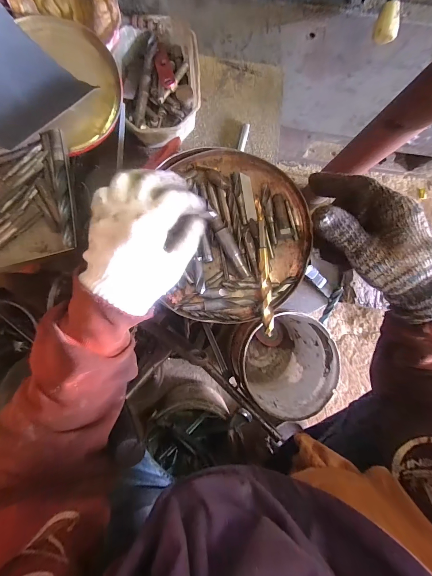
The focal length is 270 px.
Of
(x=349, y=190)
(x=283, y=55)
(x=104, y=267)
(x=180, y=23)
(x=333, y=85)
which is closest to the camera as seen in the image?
(x=104, y=267)

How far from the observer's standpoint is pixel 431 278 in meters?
0.250

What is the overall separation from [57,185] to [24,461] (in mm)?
267

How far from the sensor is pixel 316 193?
0.301m

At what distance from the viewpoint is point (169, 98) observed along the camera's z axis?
0.369m

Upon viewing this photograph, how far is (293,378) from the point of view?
0.675 metres

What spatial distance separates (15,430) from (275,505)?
0.779ft

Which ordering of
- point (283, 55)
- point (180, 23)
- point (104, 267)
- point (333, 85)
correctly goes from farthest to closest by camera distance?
point (333, 85)
point (283, 55)
point (180, 23)
point (104, 267)

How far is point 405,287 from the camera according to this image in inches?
10.11

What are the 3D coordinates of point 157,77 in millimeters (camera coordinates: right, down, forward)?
(-89, -325, 364)

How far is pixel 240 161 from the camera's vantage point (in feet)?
1.047

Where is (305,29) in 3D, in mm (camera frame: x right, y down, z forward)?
(129, -376, 342)

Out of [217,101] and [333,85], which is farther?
[333,85]

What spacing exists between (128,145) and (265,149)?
217 mm

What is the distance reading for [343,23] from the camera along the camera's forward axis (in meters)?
0.329

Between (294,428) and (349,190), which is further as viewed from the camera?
(294,428)

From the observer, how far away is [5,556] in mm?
216

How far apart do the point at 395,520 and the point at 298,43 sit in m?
0.574

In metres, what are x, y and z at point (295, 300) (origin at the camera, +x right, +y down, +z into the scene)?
(0.186, 0.016, 0.656)

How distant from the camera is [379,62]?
0.383 m

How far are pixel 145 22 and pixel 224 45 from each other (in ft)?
0.412

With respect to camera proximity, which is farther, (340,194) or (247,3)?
(247,3)

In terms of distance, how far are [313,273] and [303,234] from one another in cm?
32.7
